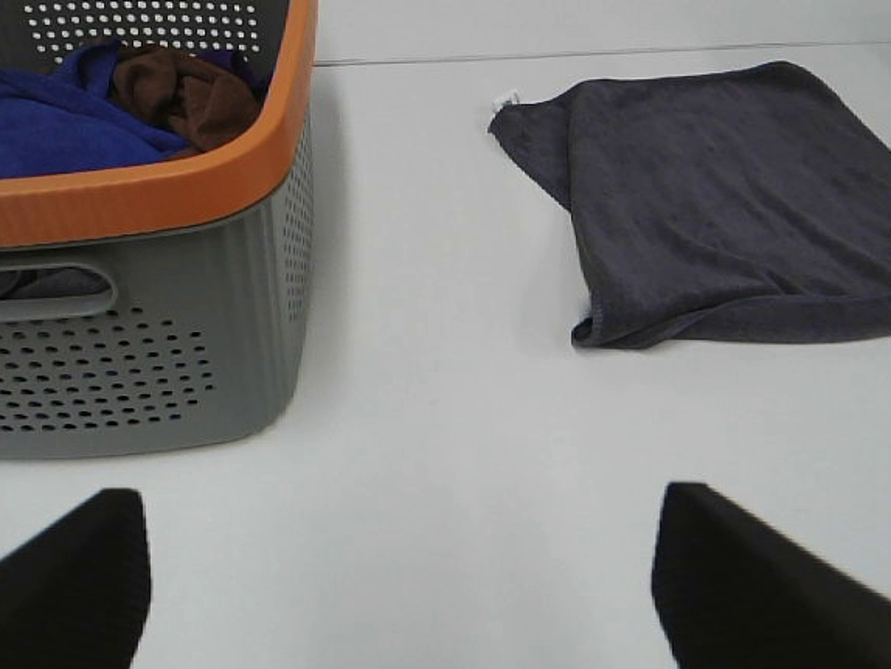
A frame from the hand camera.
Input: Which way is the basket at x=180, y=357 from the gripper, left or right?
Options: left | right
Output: left
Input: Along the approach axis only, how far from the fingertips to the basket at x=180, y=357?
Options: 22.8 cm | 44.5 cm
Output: 22.8 cm
